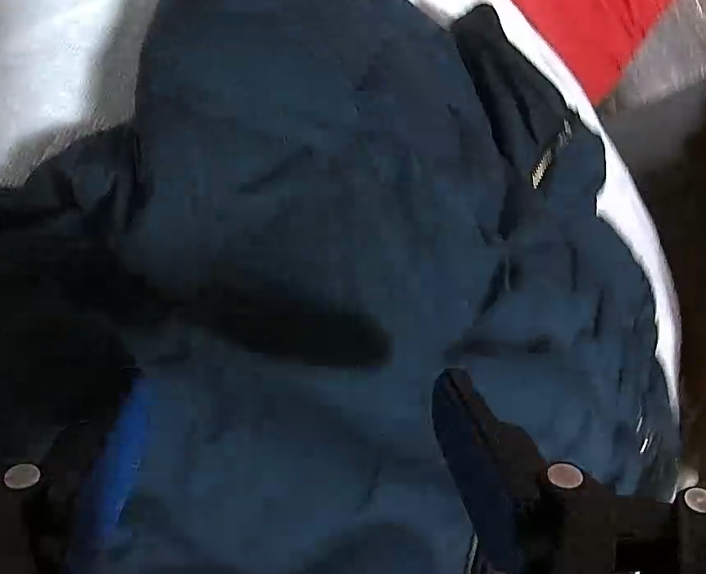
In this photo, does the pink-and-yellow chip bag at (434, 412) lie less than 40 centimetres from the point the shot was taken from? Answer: No pink-and-yellow chip bag visible
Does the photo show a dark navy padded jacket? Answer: Yes
